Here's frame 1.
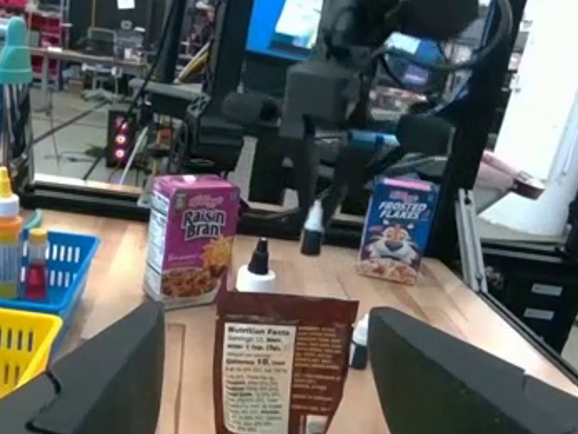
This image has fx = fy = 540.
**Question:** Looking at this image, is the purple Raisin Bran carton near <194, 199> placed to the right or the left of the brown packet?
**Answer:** left

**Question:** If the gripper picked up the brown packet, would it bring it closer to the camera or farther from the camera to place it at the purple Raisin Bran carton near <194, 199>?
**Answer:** farther

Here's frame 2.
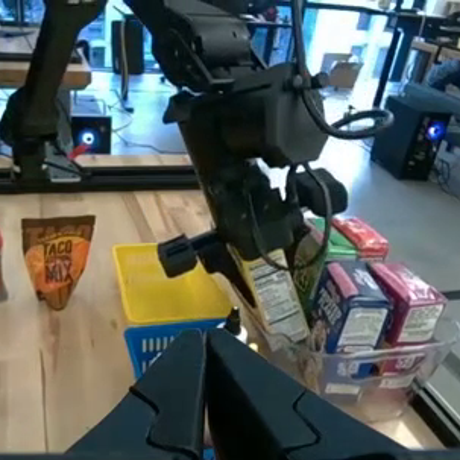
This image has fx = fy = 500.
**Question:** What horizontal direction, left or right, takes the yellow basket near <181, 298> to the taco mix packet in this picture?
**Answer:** left

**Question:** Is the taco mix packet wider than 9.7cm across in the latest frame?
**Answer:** No.

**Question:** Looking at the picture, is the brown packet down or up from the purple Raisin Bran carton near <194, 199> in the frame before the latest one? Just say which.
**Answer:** down

